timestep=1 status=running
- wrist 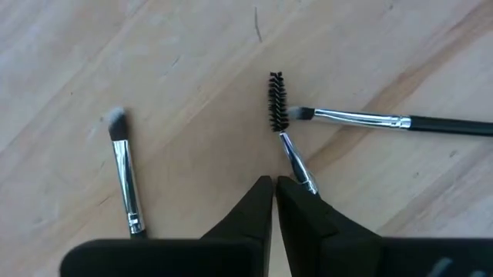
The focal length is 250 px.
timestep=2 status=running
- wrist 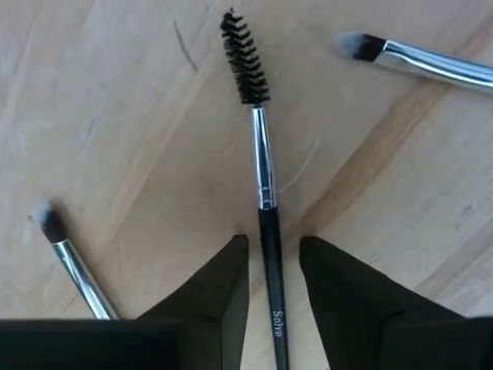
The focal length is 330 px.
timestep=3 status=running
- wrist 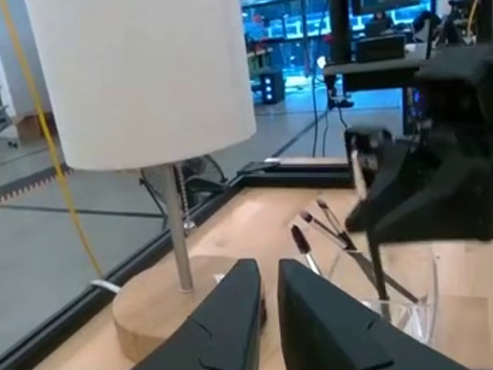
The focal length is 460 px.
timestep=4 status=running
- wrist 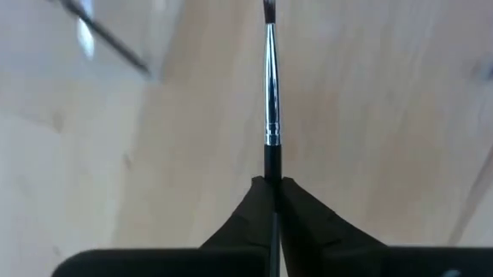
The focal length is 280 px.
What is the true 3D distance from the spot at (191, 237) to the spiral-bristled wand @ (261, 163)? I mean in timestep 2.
3.1 cm.
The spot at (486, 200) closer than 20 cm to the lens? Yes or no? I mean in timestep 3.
No.
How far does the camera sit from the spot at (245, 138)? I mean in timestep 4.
15.5 cm.
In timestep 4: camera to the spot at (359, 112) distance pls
14.6 cm.
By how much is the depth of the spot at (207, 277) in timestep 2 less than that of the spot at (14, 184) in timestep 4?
10.4 cm.
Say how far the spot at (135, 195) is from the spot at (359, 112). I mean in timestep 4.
13.8 cm.
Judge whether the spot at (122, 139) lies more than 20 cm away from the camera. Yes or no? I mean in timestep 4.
No.
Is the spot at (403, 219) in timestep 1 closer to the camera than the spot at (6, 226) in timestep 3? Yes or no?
Yes.
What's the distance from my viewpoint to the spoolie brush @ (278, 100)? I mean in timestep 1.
10.2 cm.
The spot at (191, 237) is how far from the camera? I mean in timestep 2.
10.1 cm.
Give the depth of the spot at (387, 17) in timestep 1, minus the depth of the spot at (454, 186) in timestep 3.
-19.6 cm.
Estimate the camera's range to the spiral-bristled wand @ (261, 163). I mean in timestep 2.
9.0 cm.
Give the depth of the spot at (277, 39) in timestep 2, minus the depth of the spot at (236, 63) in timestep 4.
-6.7 cm.
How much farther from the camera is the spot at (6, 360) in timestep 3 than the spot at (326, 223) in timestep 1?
31.5 cm.
